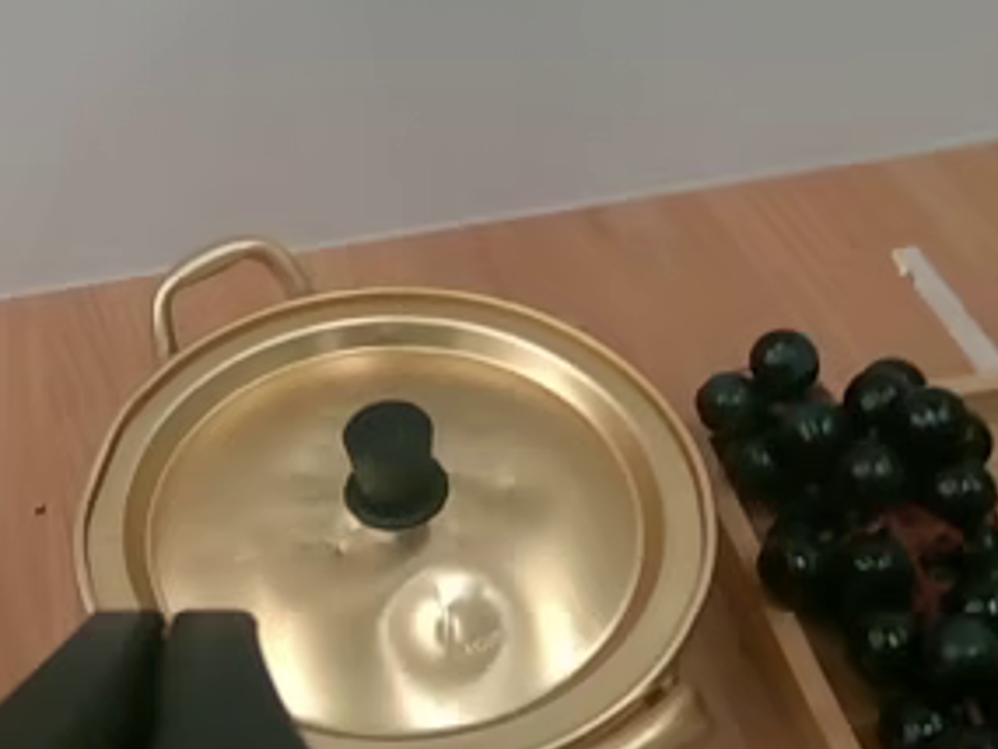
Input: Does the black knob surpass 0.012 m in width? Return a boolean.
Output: true
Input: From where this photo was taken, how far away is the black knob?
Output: roughly 0.352 m
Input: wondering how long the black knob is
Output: roughly 0.034 m
